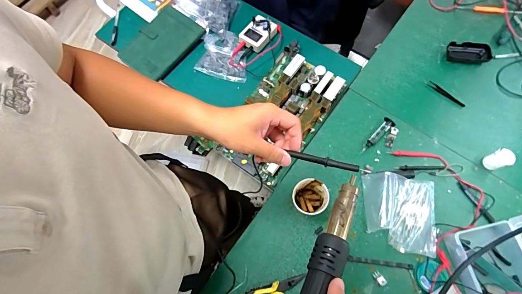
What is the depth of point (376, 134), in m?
0.72
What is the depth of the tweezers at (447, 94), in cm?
77.7
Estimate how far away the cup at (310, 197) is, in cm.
65.2
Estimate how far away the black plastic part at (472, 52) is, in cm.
79.6
